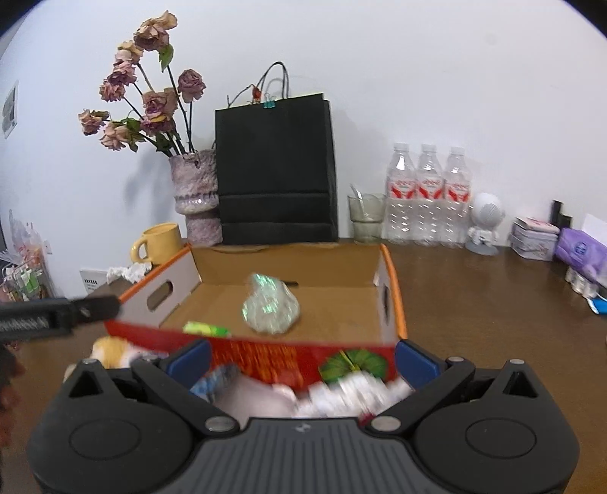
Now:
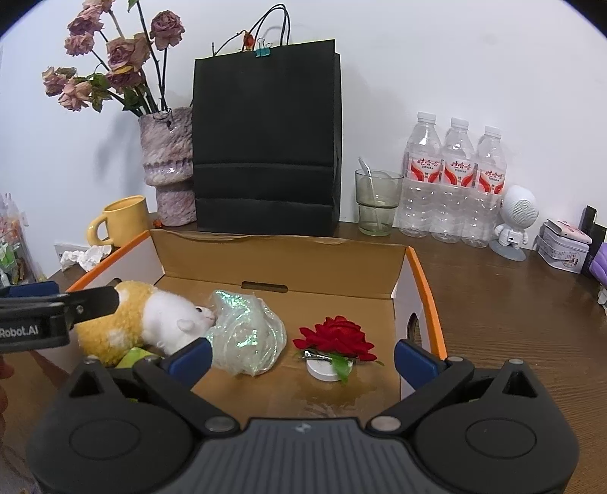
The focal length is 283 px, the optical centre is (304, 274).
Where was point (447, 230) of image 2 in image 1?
[427, 237]
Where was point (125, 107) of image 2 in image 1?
[158, 149]
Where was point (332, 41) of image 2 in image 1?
[321, 94]
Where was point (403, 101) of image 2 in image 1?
[383, 134]
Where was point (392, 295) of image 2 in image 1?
[375, 283]
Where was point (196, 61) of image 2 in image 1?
[216, 111]
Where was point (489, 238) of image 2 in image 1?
[465, 239]
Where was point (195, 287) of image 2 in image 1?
[228, 287]
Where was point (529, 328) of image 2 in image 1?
[491, 301]
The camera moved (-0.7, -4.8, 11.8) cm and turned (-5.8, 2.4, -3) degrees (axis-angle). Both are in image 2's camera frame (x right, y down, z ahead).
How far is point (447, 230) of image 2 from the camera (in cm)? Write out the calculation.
In image 1: (427, 237)
Lens distortion: too large to triangulate
Estimated depth ≈ 47.5 cm
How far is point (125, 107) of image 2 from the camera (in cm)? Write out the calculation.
In image 1: (158, 149)
Lens distortion: too large to triangulate
Estimated depth ≈ 39.5 cm
